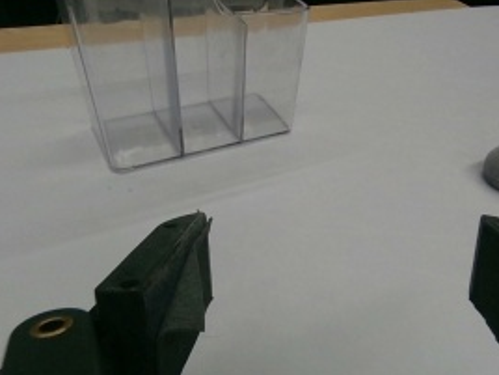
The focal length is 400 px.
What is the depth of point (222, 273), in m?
0.199
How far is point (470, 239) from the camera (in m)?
0.243
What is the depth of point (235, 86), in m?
0.243
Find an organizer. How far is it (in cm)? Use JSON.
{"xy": [187, 62], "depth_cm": 21.7}
